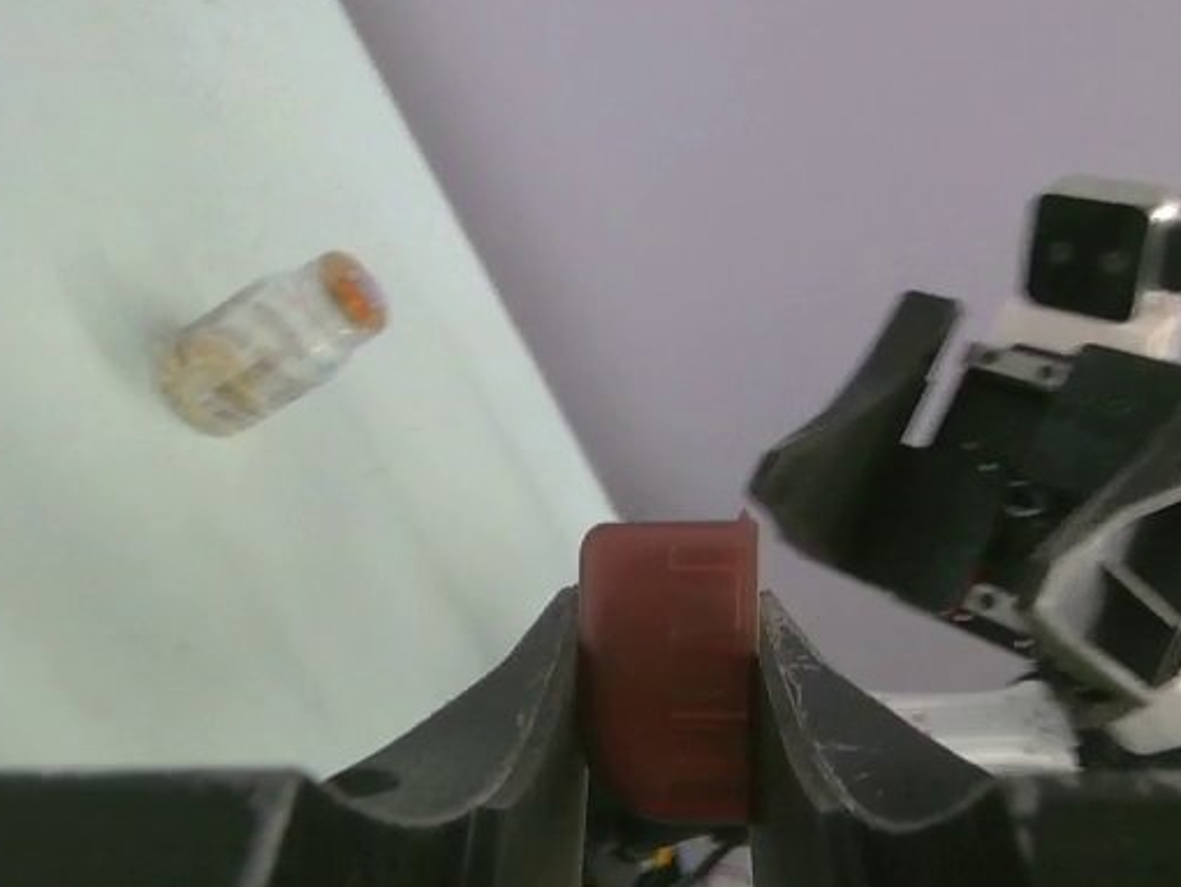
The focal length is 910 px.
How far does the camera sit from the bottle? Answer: Approx. 37.4 centimetres.
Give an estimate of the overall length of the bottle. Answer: Approx. 10.2 centimetres.
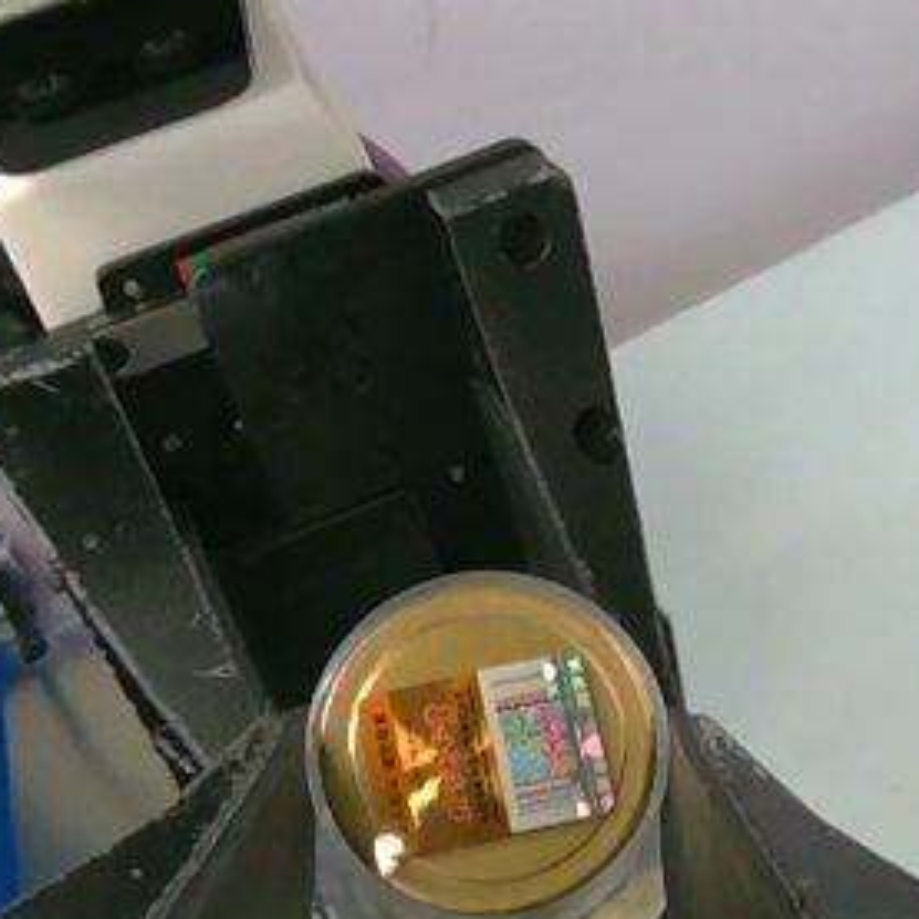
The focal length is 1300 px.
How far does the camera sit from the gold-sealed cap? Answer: Approx. 14.2 centimetres.
